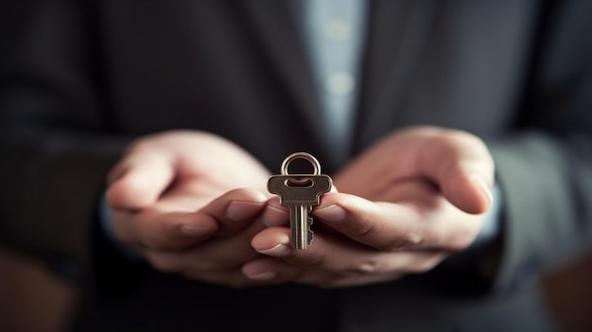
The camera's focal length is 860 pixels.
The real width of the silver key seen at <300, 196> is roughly 3.4 centimetres.
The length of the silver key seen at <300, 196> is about 5.6 centimetres.
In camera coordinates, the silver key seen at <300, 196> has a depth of 50.3 centimetres.
